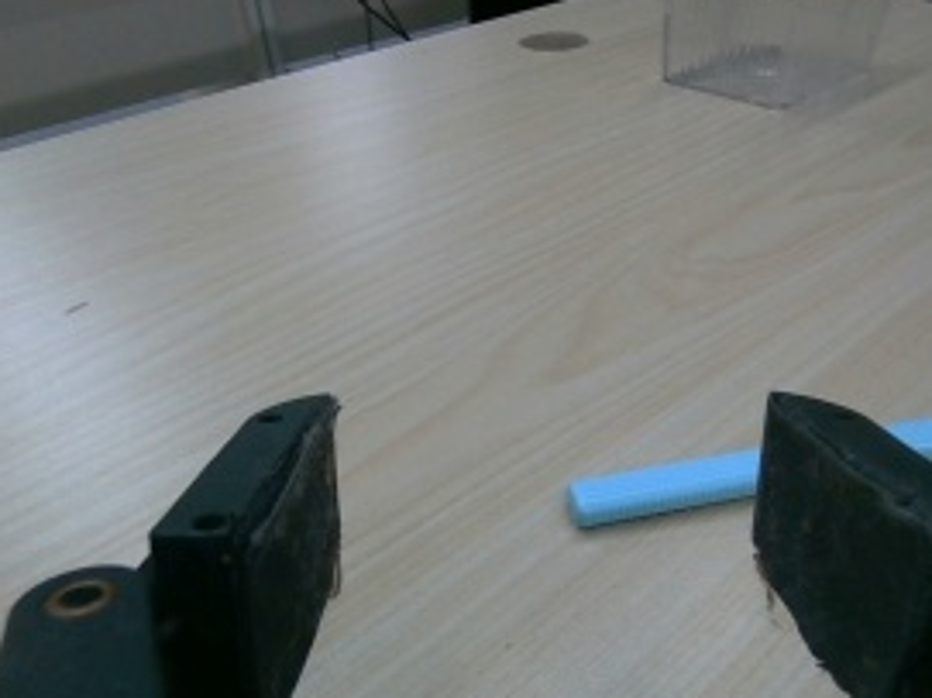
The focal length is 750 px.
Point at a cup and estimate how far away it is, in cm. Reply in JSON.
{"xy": [768, 39], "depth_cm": 37.6}
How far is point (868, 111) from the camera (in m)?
0.389
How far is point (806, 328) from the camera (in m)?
0.240
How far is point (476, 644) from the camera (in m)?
0.156
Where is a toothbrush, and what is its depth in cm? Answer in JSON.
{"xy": [651, 489], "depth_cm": 18.0}
